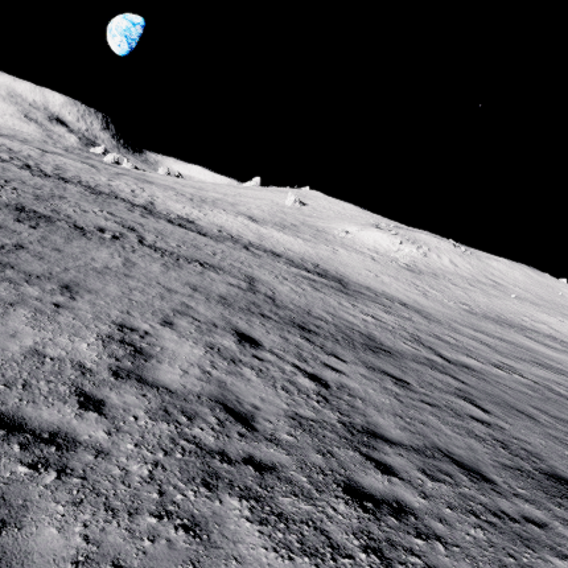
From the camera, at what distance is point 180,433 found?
5665mm

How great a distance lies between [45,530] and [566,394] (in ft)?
60.5

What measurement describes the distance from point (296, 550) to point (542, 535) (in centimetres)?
378

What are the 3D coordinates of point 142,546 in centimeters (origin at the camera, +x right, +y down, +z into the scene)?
(-115, 219, 373)

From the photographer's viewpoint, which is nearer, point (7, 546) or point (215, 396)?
point (7, 546)

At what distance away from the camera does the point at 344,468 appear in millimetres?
5858

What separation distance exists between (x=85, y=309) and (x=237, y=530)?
6.54m

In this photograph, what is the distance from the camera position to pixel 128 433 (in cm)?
537

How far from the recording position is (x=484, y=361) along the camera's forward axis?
1744 centimetres

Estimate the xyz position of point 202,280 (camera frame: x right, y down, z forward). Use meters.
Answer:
(-2.81, -0.11, 15.70)

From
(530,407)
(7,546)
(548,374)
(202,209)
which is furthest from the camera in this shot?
(202,209)

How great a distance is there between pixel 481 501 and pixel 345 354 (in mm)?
6175

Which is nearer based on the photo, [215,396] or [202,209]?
[215,396]

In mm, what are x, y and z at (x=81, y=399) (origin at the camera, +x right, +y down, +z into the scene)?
(-2569, 1497, 5884)

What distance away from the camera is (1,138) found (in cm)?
6209

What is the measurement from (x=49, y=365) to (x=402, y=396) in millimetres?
7056

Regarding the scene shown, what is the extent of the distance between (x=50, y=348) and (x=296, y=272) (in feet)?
64.8

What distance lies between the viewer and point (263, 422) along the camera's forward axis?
6.64m

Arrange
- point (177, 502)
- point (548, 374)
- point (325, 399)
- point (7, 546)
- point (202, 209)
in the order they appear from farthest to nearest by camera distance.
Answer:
1. point (202, 209)
2. point (548, 374)
3. point (325, 399)
4. point (177, 502)
5. point (7, 546)

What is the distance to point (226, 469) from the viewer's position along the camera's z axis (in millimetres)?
5126

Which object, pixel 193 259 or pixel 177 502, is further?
pixel 193 259

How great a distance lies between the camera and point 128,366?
731 cm

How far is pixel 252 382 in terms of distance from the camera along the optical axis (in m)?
8.10
